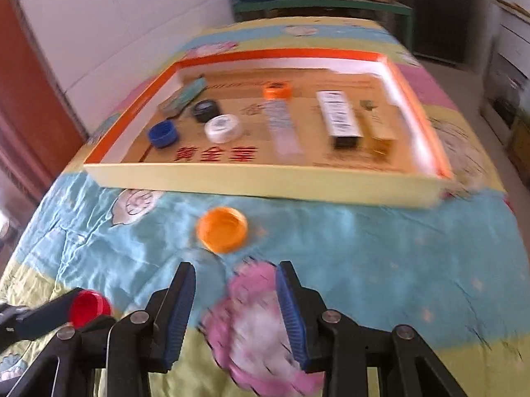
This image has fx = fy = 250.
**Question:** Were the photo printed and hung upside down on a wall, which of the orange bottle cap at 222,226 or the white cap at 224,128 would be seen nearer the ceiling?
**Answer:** the orange bottle cap

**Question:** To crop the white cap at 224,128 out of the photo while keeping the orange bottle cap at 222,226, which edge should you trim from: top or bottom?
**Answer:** top

